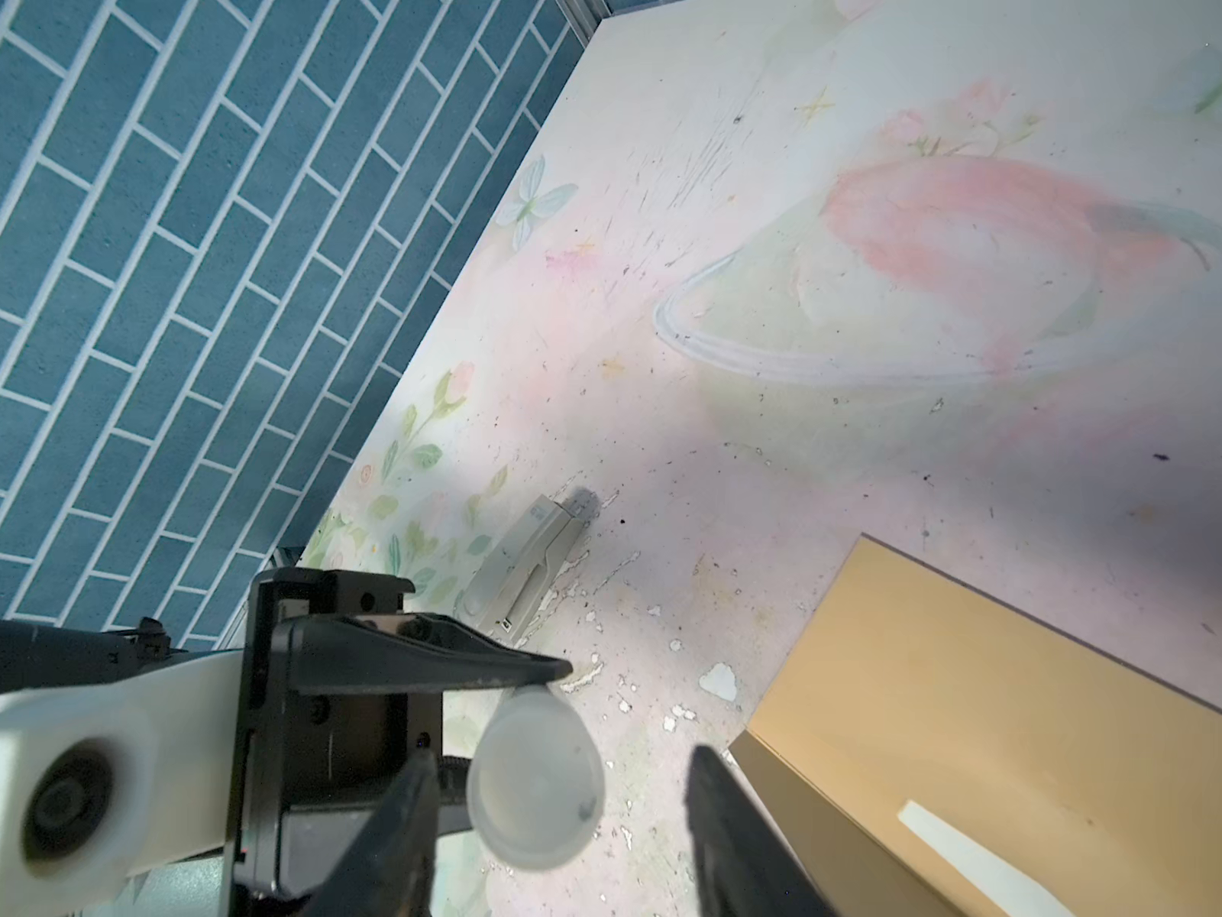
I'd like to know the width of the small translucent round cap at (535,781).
My estimate is 0.034 metres.

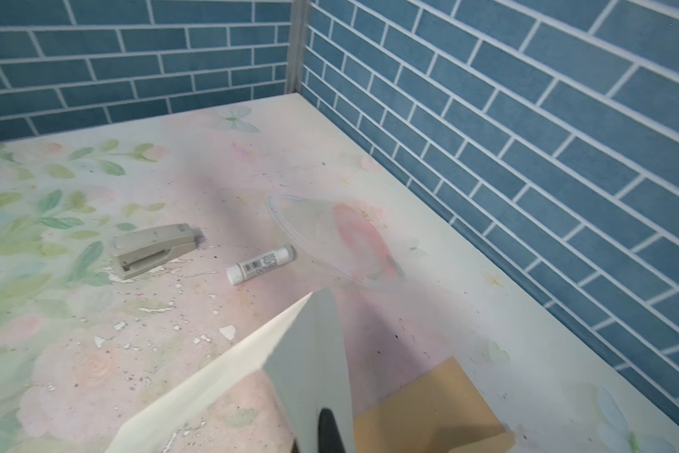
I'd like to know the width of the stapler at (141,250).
My estimate is 0.049 metres.

